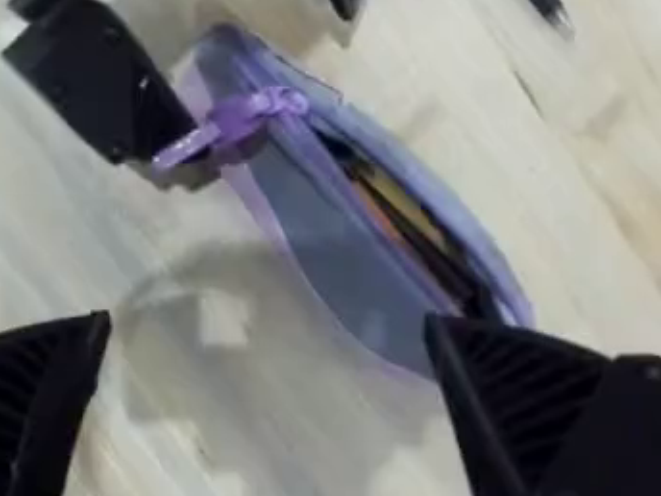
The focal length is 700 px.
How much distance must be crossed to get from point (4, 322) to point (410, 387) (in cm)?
23.8

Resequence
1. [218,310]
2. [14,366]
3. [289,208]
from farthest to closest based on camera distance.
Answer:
[218,310] → [289,208] → [14,366]

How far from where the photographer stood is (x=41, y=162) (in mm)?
387

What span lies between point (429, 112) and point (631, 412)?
300 millimetres

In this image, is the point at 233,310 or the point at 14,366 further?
the point at 233,310

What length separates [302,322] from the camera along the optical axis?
1.340ft

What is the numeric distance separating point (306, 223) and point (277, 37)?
0.371 ft

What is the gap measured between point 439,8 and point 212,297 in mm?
209

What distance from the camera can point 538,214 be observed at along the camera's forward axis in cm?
42.3

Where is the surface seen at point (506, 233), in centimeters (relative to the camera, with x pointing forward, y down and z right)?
(42.1, -0.8, 10.1)

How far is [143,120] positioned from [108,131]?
0.050 feet

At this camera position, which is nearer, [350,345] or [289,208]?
[289,208]

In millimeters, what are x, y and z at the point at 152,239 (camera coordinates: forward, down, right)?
(397, -5, -102)

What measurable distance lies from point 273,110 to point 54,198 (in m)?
0.16

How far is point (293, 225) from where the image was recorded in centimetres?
38.0

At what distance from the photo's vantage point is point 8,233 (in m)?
0.39

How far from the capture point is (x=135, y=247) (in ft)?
1.30

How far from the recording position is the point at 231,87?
33.2 cm

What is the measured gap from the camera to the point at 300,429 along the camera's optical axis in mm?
411

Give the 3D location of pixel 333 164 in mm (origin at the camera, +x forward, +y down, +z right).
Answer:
(320, -38, 1)

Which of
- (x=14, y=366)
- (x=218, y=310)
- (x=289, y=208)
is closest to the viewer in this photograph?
(x=14, y=366)

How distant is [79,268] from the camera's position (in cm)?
39.2

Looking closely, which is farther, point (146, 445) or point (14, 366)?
point (146, 445)
